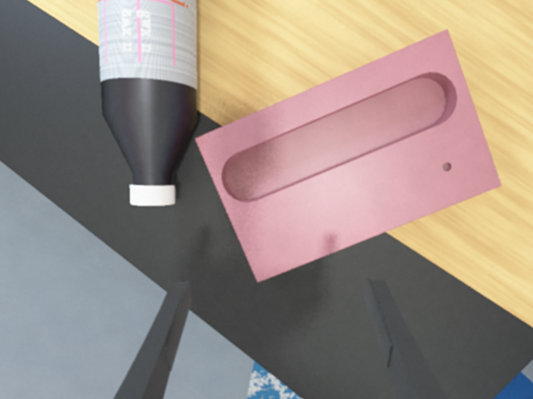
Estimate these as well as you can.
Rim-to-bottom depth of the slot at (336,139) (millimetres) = 17 mm
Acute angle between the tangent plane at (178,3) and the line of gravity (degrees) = 34 degrees
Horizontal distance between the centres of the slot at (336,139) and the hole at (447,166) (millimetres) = 76 mm
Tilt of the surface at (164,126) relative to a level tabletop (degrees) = 44 degrees
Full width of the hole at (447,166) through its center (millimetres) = 6 mm
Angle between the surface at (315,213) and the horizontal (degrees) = 0 degrees
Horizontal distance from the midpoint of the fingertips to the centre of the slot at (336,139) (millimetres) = 81 mm
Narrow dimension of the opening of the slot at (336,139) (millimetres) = 35 mm
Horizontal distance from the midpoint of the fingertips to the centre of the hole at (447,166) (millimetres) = 122 mm
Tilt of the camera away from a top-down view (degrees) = 6 degrees
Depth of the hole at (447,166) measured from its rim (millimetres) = 4 mm
